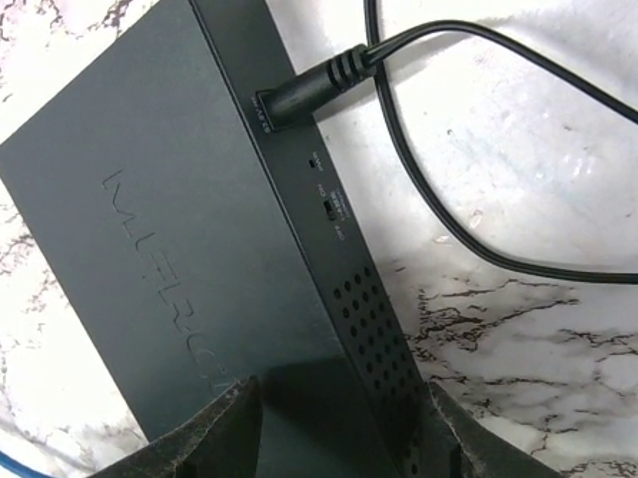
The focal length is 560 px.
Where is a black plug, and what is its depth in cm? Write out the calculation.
Pixel: (292, 102)
Endpoints: (265, 113), (367, 64)
Span in pixels = √((367 - 265)² + (113 - 64)²) = 113 px
Actual span ≈ 2.5 cm
Depth = focal length × actual span / span in pixels = 560 × 2.5 / 113 = 12.4 cm
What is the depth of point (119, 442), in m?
0.259
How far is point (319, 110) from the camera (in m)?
0.137
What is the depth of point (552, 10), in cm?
10.5
